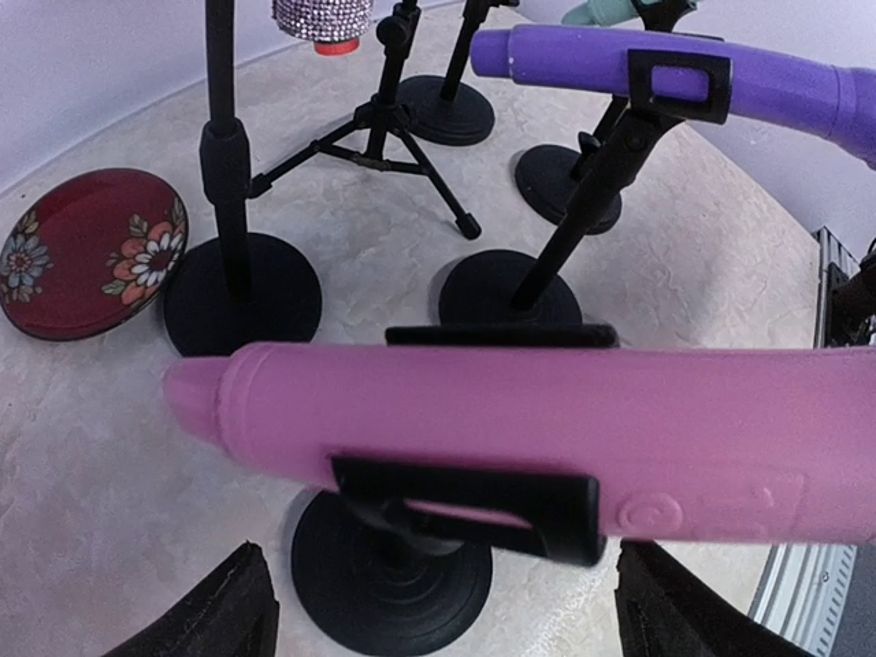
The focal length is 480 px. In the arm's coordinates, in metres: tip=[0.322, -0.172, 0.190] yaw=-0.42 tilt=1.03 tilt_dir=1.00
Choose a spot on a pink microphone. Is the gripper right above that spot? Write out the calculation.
Pink microphone: pixel (520, 424)
Going straight down, the gripper lands at: (445, 568)
Offset right in the picture ~ 0.002 m
Offset up in the picture ~ 0.018 m
Picture right, in the arm's axes = (cos(yaw), sin(yaw)) = (cos(-0.42), sin(-0.42)) = (0.913, -0.408)
Picture up, in the arm's axes = (-sin(yaw), cos(yaw)) = (0.408, 0.913)
Move = offset right * picture right + offset up * picture up = 0.002 * (0.913, -0.408) + 0.018 * (0.408, 0.913) = (0.009, 0.016) m
Goal = tip + move = (0.322, -0.172) + (0.009, 0.016) = (0.331, -0.156) m
Distance to move = sqrt(0.009**2 + 0.016**2) = 0.018 m
Lined up (within 0.02 m)? 0.018 < 0.02, so yes
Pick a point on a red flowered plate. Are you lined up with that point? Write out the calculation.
Red flowered plate: pixel (82, 253)
Going straight down, the gripper lands at: (445, 568)
Offset right in the picture ~ -0.231 m
Offset up in the picture ~ 0.197 m
Picture right, in the arm's axes = (cos(yaw), sin(yaw)) = (cos(-0.42), sin(-0.42)) = (0.913, -0.408)
Picture up, in the arm's axes = (-sin(yaw), cos(yaw)) = (0.408, 0.913)
Move = offset right * picture right + offset up * picture up = -0.231 * (0.913, -0.408) + 0.197 * (0.408, 0.913) = (-0.131, 0.274) m
Goal = tip + move = (0.322, -0.172) + (-0.131, 0.274) = (0.191, 0.102) m
Distance to move = sqrt((-0.131)**2 + 0.274**2) = 0.304 m
Lined up (within 0.02 m)? 0.304 >= 0.02, so no
